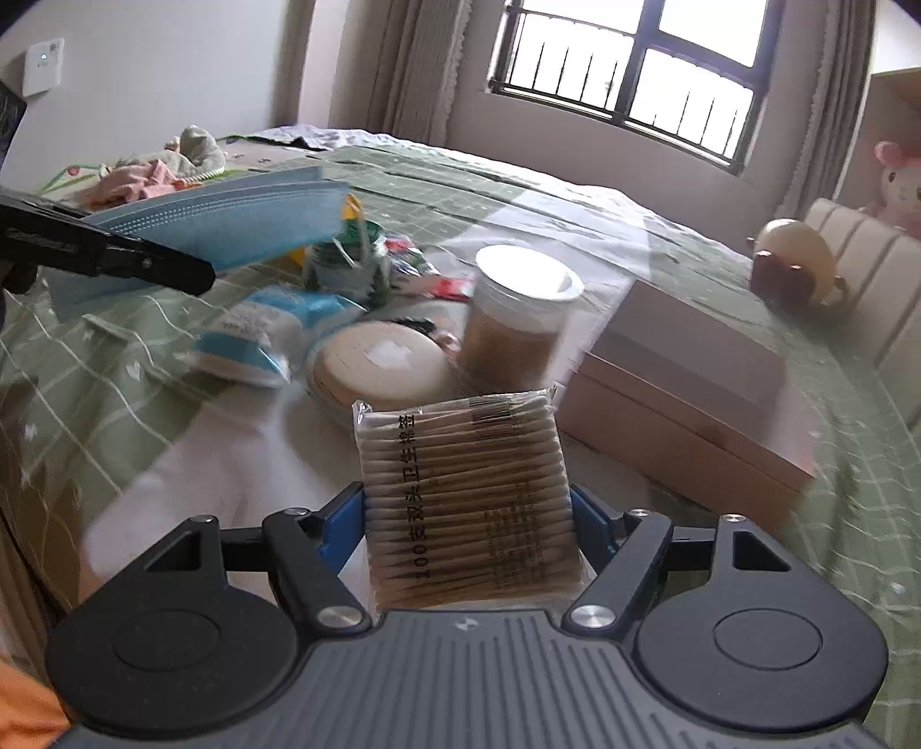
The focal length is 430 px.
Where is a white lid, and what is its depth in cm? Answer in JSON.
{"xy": [528, 272], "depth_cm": 28.8}
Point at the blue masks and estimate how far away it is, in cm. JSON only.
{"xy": [231, 225], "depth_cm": 19.1}
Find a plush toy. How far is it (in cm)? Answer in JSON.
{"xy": [795, 260], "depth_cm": 70.5}
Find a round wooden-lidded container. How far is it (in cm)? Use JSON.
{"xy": [375, 358], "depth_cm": 26.9}
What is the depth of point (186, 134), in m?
0.70
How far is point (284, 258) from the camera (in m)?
0.43
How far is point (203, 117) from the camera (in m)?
1.11
